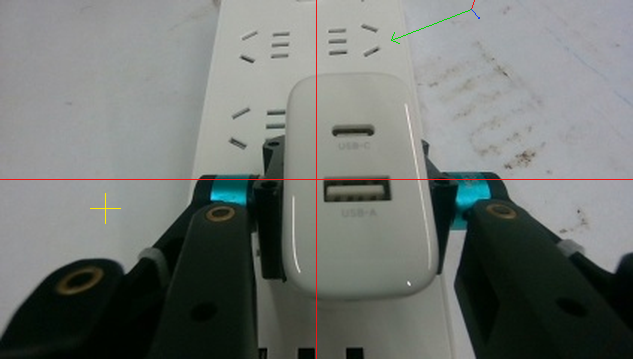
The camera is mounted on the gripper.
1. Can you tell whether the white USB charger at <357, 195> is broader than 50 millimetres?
no
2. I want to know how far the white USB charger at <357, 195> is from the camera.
79 millimetres
